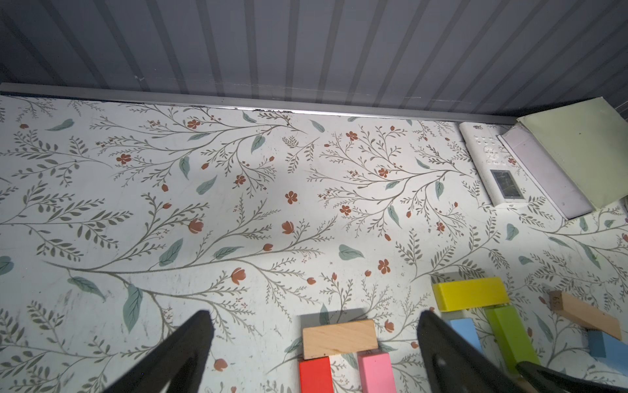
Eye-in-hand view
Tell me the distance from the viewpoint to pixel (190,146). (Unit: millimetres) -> 300 millimetres.
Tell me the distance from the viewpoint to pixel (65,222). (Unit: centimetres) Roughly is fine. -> 23 centimetres.
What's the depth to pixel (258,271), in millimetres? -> 246 millimetres.
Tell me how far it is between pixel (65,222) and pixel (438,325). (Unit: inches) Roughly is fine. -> 14 inches.
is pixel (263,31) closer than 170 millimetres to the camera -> No.
